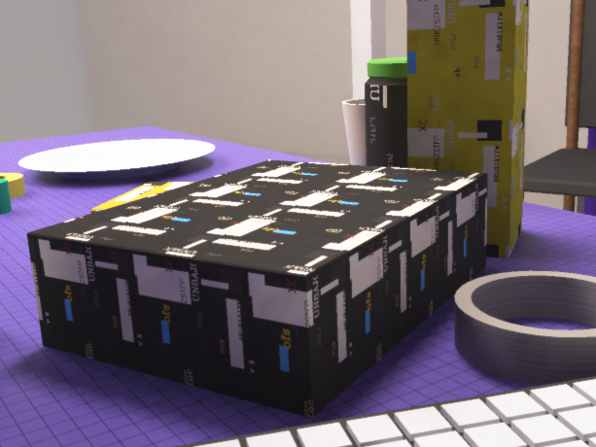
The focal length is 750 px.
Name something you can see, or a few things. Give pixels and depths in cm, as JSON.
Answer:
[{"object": "box", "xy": [262, 276], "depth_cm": 31.2}]

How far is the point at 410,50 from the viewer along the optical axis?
19.96 inches

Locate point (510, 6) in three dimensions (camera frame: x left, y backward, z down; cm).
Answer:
(-13.4, -47.7, -13.7)

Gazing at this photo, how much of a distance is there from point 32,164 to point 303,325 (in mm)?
688

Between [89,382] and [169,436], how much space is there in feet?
0.233

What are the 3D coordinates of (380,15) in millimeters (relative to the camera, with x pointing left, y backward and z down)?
(-231, -2120, -584)

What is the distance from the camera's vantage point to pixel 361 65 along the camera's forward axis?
7.130 feet

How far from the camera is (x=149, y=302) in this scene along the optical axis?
0.352 metres

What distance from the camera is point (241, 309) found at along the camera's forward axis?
0.323 m

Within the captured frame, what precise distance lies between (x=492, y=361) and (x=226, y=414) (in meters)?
0.125

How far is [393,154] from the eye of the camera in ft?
2.146

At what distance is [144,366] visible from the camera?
36.4cm

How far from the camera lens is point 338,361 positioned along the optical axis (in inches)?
13.05

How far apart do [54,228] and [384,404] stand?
0.193 m

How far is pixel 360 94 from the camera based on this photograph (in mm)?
2200
